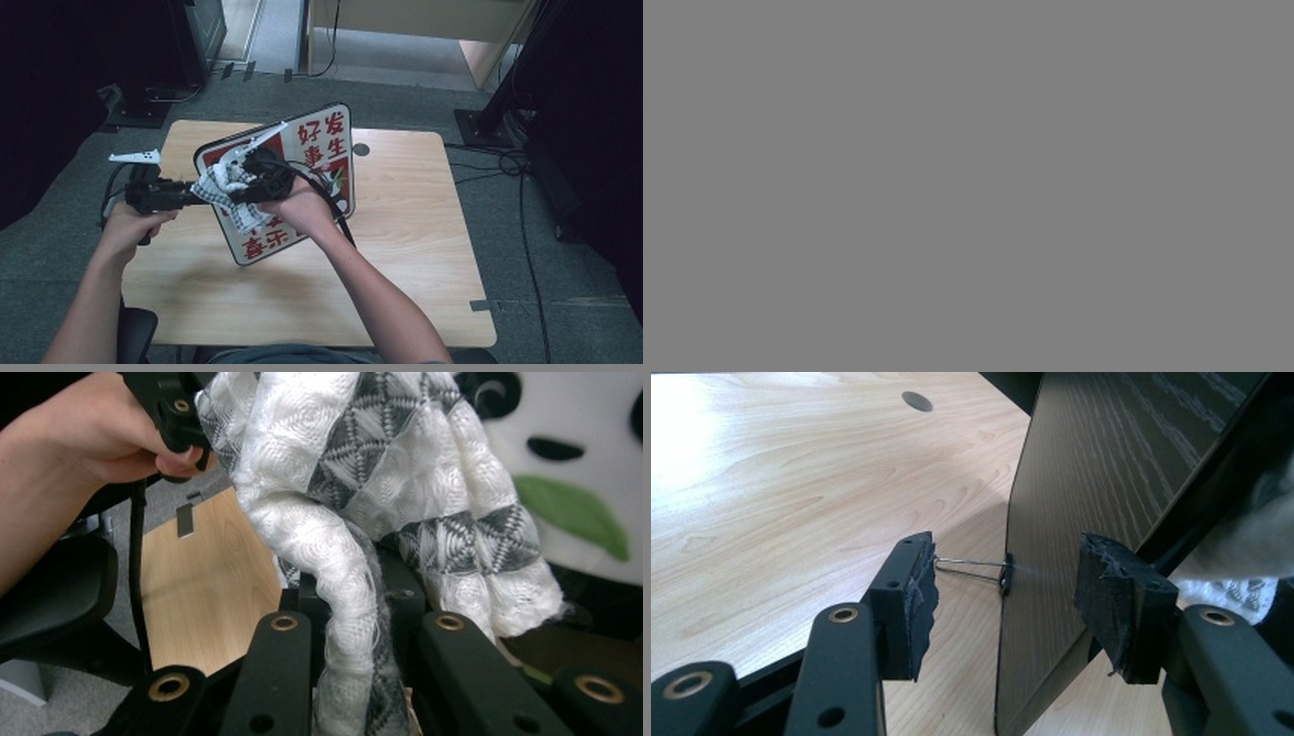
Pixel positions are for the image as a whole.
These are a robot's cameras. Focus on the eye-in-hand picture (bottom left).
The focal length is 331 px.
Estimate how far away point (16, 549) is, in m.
0.24
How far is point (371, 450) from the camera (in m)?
0.07
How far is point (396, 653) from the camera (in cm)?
7.9
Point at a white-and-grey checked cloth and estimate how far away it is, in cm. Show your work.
Position in the image: (393, 492)
Edge pixels: (285, 564), (512, 482)
Span in the image = sqrt((512 - 285)**2 + (564 - 482)**2) = 241 px
True span ~ 5.9 cm
Distance = focal length * true span / span in the image = 331 * 5.9 / 241 = 8.1 cm
